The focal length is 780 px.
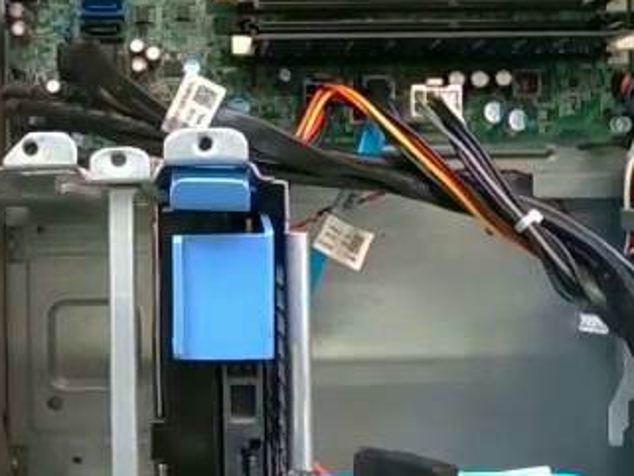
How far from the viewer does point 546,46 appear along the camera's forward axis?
29.9 centimetres

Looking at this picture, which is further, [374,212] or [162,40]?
[374,212]

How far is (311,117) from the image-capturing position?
26.6 centimetres

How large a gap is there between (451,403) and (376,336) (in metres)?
0.041

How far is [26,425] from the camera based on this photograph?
0.981 feet

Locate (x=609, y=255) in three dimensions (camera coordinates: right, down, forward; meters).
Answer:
(0.088, 0.005, 0.252)

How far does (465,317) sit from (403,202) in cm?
5.3

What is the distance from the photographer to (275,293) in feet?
0.543

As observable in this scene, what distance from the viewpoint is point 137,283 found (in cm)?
16.7

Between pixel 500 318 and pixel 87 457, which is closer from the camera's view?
pixel 87 457

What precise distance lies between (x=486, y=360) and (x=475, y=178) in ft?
0.331

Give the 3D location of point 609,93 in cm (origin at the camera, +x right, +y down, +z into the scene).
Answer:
(11.3, -5.7, 32.1)

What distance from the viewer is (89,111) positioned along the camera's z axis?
239mm

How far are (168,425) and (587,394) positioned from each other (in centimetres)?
22.6

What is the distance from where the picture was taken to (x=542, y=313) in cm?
33.5

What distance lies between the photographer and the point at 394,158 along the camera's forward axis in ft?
0.860

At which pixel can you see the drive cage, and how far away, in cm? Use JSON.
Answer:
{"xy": [44, 164], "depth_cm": 15.3}

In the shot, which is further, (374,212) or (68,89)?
(374,212)

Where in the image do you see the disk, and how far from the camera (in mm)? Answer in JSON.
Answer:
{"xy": [222, 303], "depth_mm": 160}
